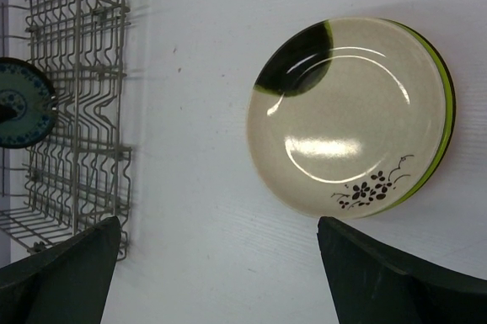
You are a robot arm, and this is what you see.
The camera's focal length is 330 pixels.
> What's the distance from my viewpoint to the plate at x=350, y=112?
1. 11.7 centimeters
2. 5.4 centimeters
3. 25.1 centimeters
3
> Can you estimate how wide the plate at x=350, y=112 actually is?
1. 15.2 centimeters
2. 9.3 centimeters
1
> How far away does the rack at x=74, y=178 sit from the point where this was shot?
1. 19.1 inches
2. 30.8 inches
1
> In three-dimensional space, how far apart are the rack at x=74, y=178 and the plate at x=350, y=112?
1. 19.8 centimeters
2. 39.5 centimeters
2
